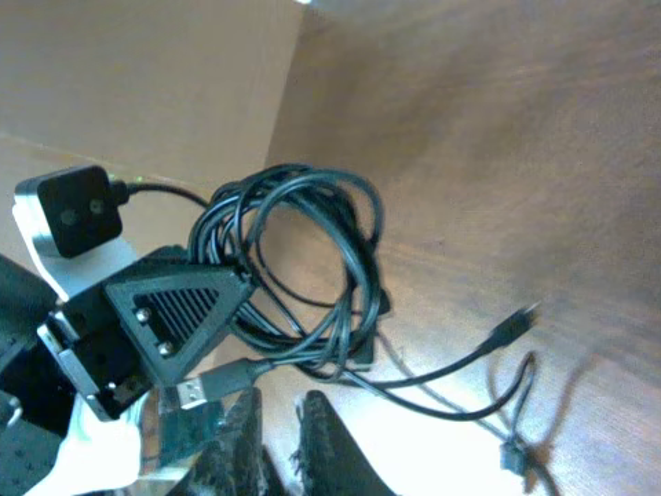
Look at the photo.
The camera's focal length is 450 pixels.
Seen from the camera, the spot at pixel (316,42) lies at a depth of 79.4 centimetres.
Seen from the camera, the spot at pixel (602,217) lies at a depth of 28.2 centimetres.
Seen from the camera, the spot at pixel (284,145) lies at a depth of 83.6 centimetres.
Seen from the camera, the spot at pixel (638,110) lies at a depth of 27.6 centimetres.
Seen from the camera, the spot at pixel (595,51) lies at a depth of 30.8 centimetres.
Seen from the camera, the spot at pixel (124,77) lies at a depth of 79.8 centimetres.
